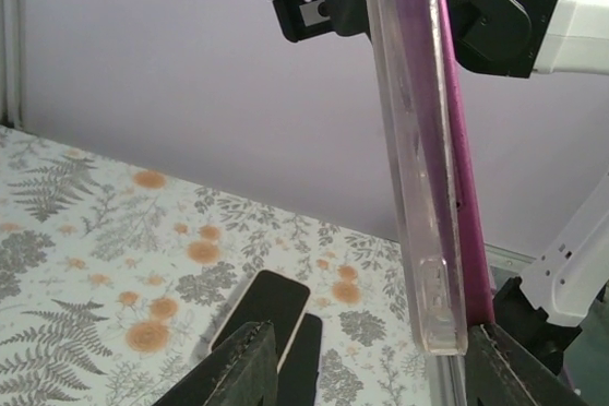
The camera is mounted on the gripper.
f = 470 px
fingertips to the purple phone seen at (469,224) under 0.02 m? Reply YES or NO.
NO

